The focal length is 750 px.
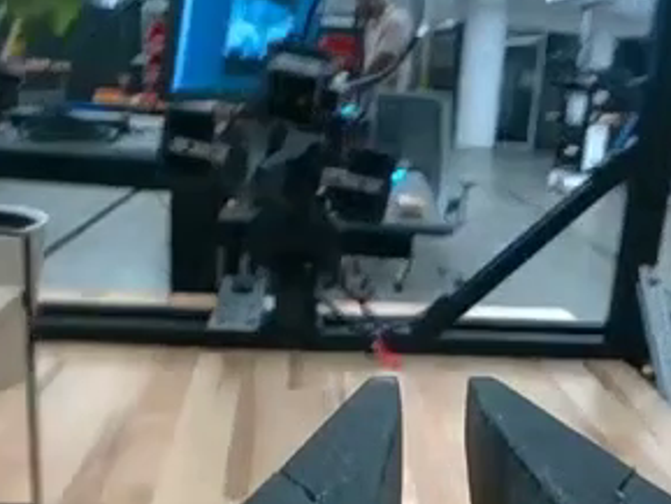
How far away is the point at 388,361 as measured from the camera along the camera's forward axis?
77.2 cm

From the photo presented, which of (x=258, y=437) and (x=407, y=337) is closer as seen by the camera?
(x=258, y=437)

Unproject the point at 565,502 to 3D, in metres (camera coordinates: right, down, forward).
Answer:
(0.021, 0.023, 0.067)

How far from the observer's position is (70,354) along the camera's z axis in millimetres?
746

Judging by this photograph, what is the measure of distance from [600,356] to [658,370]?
0.08 m

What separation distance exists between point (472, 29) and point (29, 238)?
4614mm

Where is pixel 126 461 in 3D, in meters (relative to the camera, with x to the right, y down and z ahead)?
(-0.152, 0.153, 0.551)

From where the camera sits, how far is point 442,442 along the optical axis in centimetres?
60.5

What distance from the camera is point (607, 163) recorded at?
76.5cm

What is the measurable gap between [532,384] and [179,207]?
65.5 cm

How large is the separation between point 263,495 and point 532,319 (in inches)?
33.25

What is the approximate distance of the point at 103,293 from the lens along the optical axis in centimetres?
90.4

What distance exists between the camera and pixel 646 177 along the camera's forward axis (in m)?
0.77

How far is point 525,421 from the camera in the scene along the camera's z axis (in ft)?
0.29

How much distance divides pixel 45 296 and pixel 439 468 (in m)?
0.52

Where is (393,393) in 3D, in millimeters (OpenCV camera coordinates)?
(8, 18, 97)

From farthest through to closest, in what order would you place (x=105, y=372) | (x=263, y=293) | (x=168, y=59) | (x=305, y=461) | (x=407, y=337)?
(x=168, y=59) → (x=263, y=293) → (x=407, y=337) → (x=105, y=372) → (x=305, y=461)

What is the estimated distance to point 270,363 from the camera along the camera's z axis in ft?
2.45

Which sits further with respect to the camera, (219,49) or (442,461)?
(219,49)

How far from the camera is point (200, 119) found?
0.60 m

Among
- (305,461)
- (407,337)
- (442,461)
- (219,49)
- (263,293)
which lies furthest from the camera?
(219,49)

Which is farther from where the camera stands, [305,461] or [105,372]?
[105,372]

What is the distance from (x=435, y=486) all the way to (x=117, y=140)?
91.0 centimetres
